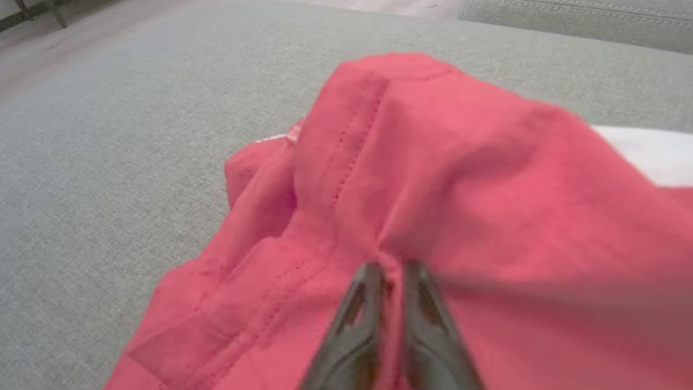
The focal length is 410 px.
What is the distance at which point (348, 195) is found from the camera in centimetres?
10.7

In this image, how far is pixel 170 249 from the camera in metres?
0.180

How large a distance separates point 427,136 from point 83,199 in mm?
196

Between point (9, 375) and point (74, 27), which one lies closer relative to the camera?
point (9, 375)

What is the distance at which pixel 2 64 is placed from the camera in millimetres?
1572

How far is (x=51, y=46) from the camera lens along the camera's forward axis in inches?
64.25

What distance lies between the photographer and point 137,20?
1.677 m

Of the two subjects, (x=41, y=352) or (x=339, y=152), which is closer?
(x=339, y=152)

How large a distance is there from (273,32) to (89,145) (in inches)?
6.65

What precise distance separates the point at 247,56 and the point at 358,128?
23.7 cm

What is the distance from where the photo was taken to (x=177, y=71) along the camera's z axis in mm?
324

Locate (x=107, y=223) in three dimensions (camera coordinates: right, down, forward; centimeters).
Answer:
(-11.2, 1.4, 20.3)

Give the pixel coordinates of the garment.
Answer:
[519, 241]

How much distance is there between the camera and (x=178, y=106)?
0.277m

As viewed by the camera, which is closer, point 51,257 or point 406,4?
point 51,257

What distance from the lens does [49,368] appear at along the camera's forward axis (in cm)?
15.3

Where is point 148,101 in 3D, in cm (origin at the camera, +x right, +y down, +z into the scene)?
(-13.0, -6.1, 29.2)

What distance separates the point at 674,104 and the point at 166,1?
6.447 ft
